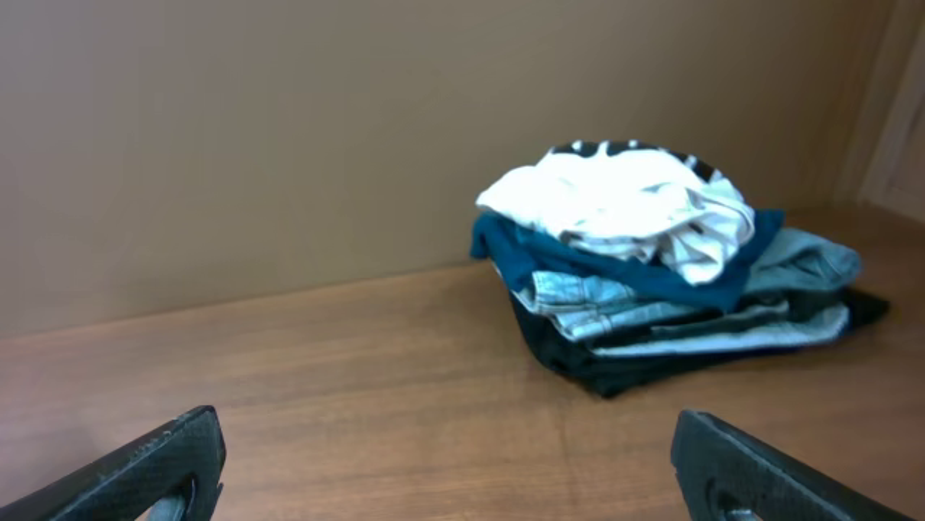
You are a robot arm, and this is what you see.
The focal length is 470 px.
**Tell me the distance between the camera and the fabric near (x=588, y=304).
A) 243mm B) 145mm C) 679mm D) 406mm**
D

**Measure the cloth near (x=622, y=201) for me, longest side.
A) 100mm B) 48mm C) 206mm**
C

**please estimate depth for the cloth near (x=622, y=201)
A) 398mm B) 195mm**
A

